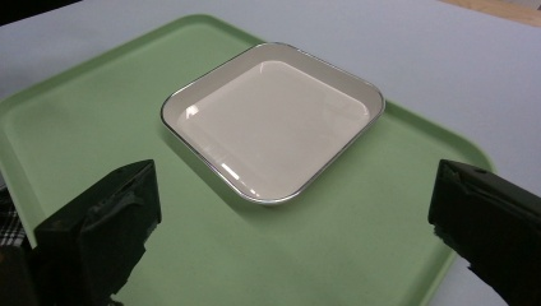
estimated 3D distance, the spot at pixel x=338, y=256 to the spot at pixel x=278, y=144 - 0.099 meters
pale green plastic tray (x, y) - x=356, y=235
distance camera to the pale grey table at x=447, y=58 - 0.294 meters
